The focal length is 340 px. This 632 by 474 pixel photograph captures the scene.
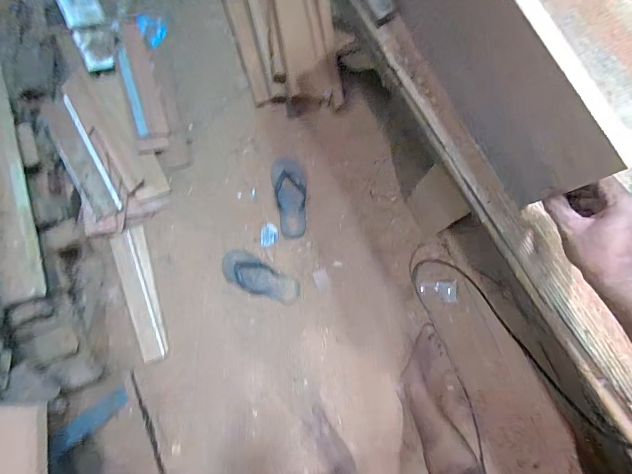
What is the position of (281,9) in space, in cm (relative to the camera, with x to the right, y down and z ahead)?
(-11.9, -77.1, 115.7)

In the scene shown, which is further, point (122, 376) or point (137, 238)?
point (137, 238)

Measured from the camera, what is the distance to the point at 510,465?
104.8cm

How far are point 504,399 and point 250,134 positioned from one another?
1208 millimetres

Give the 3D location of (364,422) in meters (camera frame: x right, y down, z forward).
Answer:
(0.150, 0.580, 1.056)

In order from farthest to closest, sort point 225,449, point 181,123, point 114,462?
point 181,123 > point 225,449 > point 114,462

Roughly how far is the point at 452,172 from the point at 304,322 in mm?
728

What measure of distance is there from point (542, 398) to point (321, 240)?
0.822 m

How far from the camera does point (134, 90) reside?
1238 millimetres

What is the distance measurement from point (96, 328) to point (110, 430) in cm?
32.0

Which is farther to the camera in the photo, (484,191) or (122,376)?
(122,376)

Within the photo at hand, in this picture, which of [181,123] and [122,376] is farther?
[181,123]

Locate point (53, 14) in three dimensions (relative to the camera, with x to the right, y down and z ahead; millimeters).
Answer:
(-1111, -942, 1417)

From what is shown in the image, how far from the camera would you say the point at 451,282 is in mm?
1070

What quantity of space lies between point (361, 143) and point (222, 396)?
0.988m

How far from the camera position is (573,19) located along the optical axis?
56.6 cm

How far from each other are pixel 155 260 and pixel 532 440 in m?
1.348

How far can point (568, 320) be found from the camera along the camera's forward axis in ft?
1.653

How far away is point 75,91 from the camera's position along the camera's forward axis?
121.4 cm

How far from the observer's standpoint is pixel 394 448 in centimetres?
104.0

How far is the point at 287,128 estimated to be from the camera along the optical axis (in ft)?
3.969

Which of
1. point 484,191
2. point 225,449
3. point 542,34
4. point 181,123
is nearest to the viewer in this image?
point 542,34

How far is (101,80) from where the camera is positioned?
1.266m
